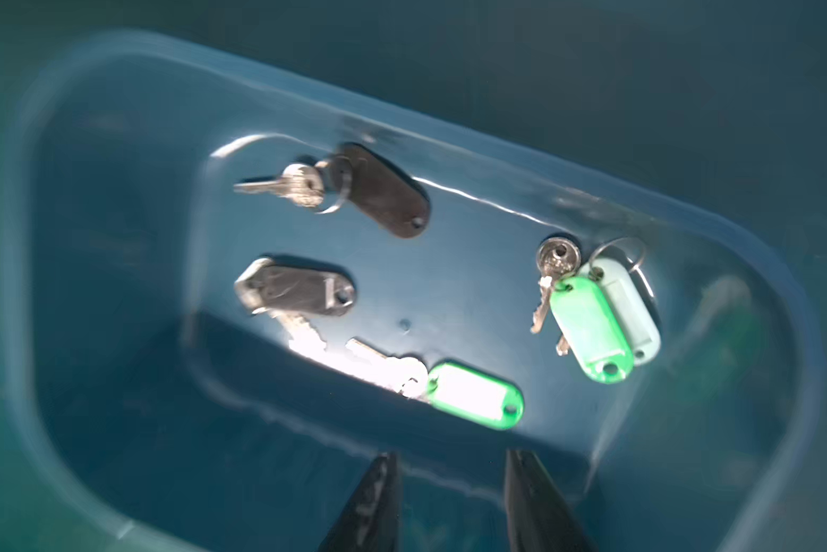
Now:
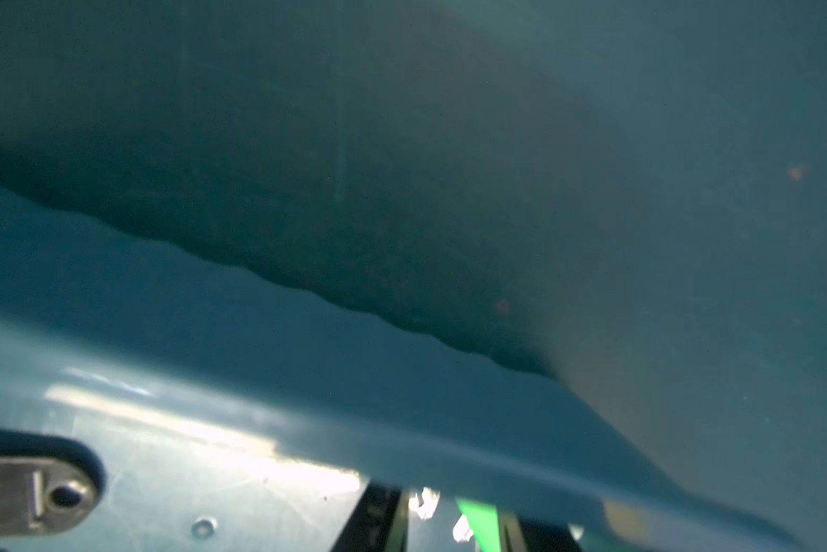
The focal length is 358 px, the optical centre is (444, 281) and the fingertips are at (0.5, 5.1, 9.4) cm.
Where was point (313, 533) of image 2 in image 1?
[466, 338]
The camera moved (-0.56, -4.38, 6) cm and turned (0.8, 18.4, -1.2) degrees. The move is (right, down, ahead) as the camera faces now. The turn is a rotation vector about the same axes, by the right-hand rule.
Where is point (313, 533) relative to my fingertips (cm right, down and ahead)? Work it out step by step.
Same point in image 1: (466, 338)
Lens distortion: small
Corrected for the turn = (466, 338) rotated by (-0.8, -18.4, 1.2) degrees = (347, 344)
Shift in y = 344 - 533 = -189 px
Pixels from centre = 344 - 281 = 63 px
Depth = (focal length * move down - pixels from centre * move ahead) / shift = (358 * (-4.38) - 63 * 6) / (-189) = (-1568.04 - 378) / (-189) = -1946.04 / (-189) = 10.3 cm
Right of the camera ~ -3.8 cm
Down from the camera ~ 6.8 cm
From the fingertips = (right, down, depth) - fingertips = (-3.8, 6.8, 10.3) - (0.5, 5.1, 9.4) = (-4.3, 1.7, 0.9) cm
Between the fingers? no
